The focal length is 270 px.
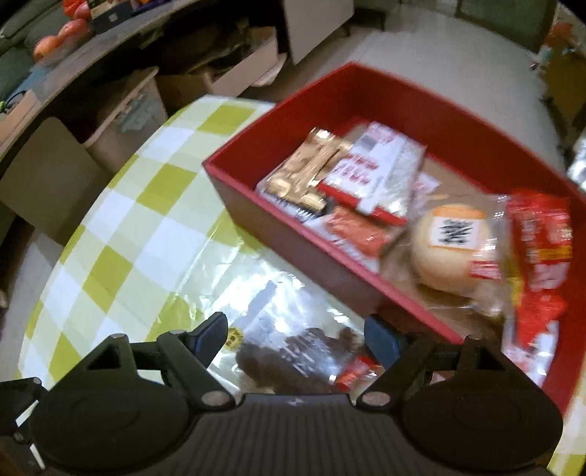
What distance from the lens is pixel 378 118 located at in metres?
0.250

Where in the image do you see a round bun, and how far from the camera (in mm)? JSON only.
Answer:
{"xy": [452, 238], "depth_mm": 144}

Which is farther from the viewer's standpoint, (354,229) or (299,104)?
(299,104)

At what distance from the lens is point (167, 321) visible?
19.5 cm

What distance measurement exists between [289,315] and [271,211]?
0.260 feet

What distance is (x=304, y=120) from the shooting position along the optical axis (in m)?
0.212

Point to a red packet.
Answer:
(538,256)

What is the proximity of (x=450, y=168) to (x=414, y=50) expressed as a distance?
40.49 inches

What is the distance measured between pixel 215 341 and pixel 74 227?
30.7 centimetres

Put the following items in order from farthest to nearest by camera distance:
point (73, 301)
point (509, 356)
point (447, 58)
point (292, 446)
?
1. point (447, 58)
2. point (73, 301)
3. point (509, 356)
4. point (292, 446)

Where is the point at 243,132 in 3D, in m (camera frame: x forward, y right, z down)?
(0.173, -0.036, -0.083)

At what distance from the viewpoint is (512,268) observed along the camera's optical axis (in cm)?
12.9

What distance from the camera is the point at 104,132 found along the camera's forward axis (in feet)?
0.951

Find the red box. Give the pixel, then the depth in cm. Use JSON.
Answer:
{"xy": [293, 234], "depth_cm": 14.7}

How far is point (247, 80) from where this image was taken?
0.513 metres

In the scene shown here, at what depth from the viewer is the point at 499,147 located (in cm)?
17.1

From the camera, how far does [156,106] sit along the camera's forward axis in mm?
363

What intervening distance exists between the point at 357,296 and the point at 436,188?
0.453 feet

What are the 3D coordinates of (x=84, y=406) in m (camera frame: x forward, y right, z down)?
(0.040, -0.048, 0.035)

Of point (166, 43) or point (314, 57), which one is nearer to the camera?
point (166, 43)
